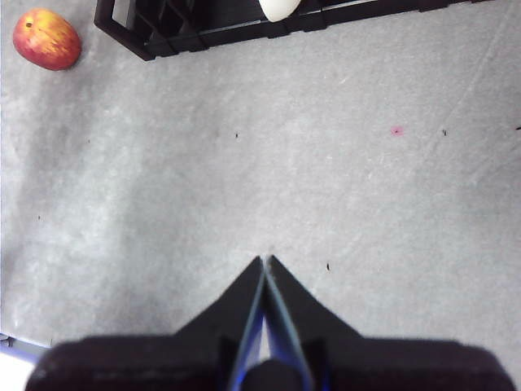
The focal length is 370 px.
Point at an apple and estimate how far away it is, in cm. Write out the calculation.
Location: (45, 40)
Endpoints: (35, 62), (60, 16)
Apparent size = √((60 - 35)² + (62 - 16)²) = 52 px
True size ≈ 6.9 cm
Depth = focal length × true size / apparent size = 370 × 6.9 / 52 = 49.1 cm
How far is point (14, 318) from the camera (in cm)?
47.7
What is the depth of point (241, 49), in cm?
40.8
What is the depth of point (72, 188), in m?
0.476
